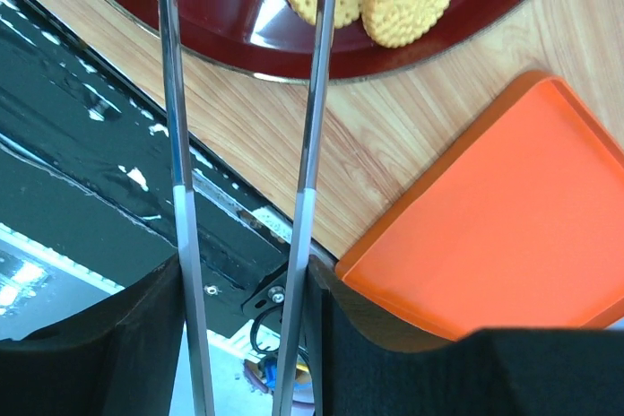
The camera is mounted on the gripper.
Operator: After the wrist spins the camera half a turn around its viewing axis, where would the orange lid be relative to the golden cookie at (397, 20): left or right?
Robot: left
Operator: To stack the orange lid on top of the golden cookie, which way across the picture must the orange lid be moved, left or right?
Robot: left
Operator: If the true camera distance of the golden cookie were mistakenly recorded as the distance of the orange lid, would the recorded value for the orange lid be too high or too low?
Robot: too low
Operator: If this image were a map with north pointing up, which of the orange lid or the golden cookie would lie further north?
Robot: the golden cookie
